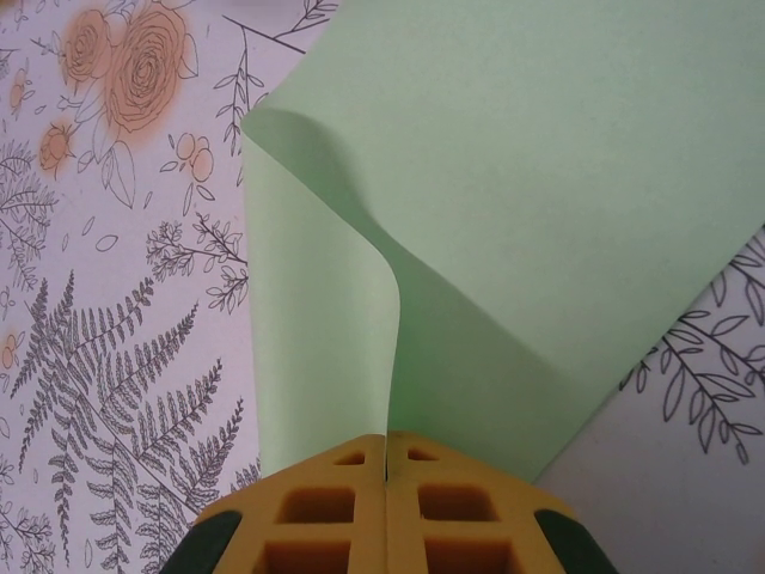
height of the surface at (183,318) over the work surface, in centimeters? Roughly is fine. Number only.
0
